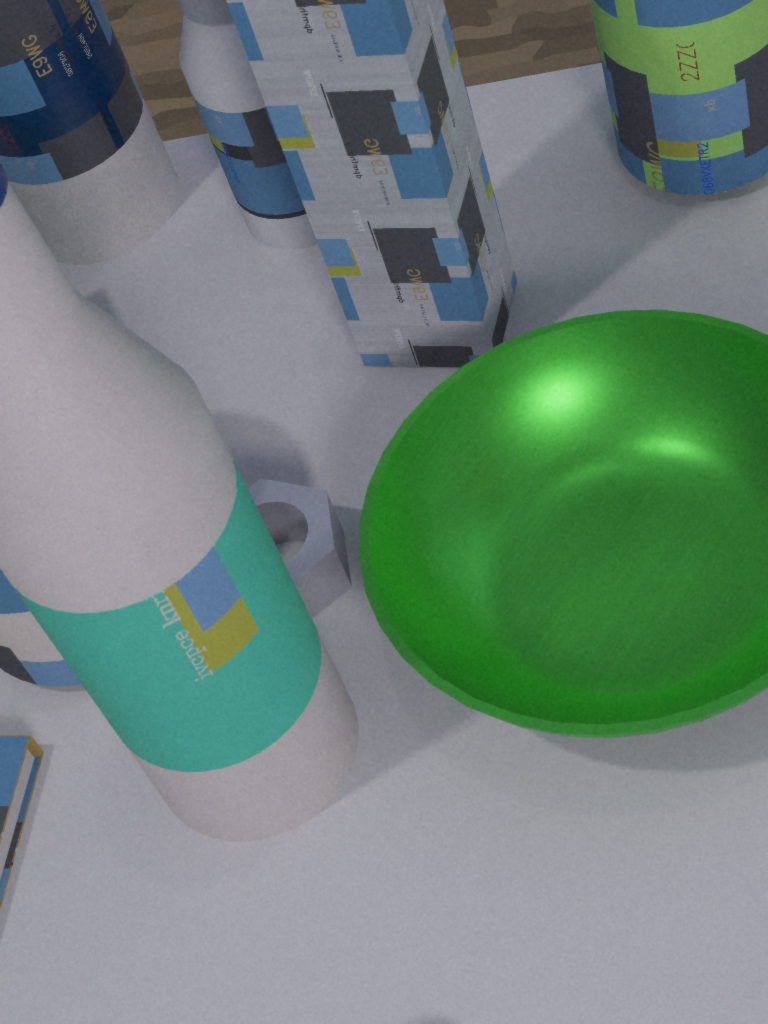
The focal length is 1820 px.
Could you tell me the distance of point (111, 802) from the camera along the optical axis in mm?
519

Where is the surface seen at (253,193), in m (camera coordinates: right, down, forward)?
(-0.044, -0.108, 0.621)

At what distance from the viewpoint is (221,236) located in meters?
0.652

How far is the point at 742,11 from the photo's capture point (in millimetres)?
544

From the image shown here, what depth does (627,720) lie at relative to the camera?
0.474 metres

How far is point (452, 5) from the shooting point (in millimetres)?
1864

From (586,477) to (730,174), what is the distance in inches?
4.81

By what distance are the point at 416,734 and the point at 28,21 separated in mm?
260

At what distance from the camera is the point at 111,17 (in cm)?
199.6

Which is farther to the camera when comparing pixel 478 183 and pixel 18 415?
pixel 478 183

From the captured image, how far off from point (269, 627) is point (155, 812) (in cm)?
9.4

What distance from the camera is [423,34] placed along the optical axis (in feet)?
1.633

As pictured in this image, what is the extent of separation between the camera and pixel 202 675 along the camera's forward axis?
438 mm

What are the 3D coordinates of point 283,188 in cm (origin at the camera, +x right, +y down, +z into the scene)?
(-3.4, -10.9, 61.6)

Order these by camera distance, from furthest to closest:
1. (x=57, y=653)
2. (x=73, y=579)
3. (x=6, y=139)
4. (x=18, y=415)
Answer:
(x=6, y=139)
(x=57, y=653)
(x=73, y=579)
(x=18, y=415)

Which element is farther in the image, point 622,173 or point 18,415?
point 622,173

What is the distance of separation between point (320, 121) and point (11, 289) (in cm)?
17.5

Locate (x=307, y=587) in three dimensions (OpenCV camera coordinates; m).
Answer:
(-0.022, 0.022, 0.531)

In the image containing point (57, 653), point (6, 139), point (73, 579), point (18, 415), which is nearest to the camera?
point (18, 415)

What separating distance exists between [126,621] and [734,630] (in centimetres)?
17.6

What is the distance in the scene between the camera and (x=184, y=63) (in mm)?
590

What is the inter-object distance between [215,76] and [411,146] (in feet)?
0.331
